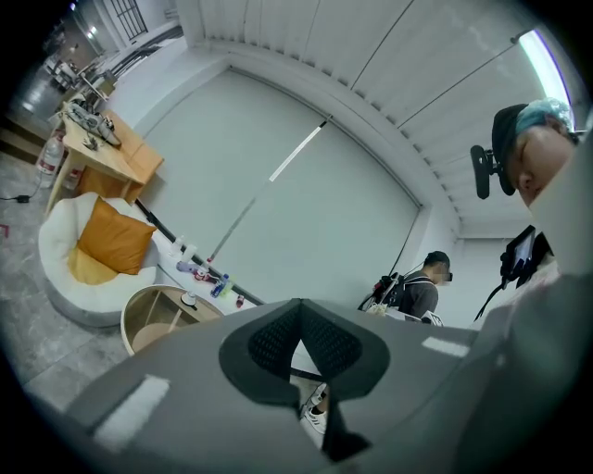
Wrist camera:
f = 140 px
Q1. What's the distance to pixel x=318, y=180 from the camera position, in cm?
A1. Depth: 135.3 centimeters.

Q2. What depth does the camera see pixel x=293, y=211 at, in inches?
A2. I'd estimate 50.9 inches.

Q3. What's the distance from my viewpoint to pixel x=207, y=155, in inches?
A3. Close to 45.4 inches.

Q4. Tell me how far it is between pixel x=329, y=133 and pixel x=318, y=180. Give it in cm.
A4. 65.6 centimeters or so.

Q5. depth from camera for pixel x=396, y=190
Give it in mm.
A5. Close to 1569 millimeters.

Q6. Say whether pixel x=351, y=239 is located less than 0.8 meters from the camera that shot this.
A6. no

